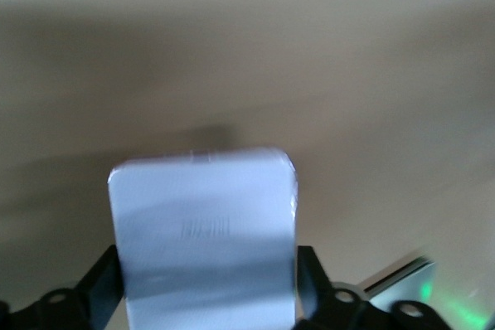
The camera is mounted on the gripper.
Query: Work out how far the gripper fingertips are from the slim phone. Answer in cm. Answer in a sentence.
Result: I estimate 4.7 cm.
